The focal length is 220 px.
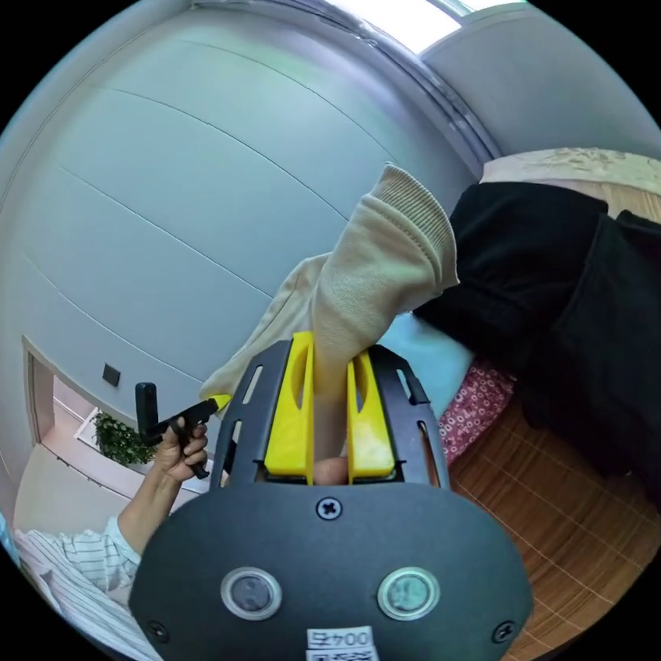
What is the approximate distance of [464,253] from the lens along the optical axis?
0.664ft

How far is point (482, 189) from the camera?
196 millimetres

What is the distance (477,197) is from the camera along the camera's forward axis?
7.78 inches

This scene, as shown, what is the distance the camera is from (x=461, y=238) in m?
0.202

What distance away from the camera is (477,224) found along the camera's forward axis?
18.6cm

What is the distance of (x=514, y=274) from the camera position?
0.156 metres

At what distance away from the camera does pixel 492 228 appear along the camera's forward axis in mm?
175

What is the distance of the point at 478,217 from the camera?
0.190 meters
